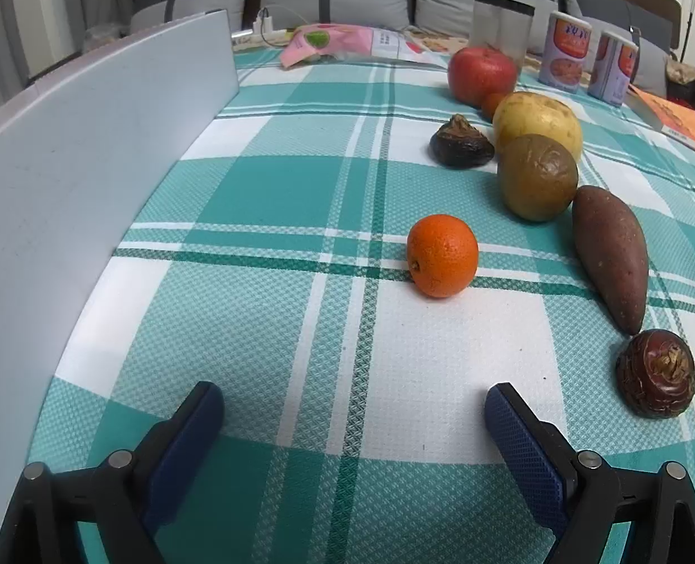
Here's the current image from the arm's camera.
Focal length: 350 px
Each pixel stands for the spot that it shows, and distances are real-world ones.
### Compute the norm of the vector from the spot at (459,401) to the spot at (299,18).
Around 129.4 cm, point to point.

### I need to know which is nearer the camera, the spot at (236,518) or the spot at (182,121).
The spot at (236,518), by the look of it.

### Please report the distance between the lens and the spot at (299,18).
That's 94.8 cm.

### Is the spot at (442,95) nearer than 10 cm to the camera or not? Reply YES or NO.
NO

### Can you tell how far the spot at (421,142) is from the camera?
Around 23.0 cm.

